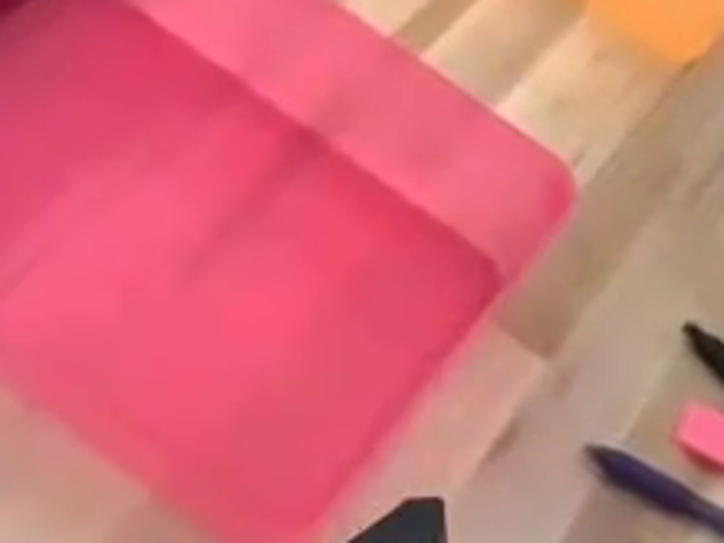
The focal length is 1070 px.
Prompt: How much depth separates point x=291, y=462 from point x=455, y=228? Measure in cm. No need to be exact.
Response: 7

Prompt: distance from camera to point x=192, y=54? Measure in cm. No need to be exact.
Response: 50

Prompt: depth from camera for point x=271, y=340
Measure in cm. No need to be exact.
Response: 43

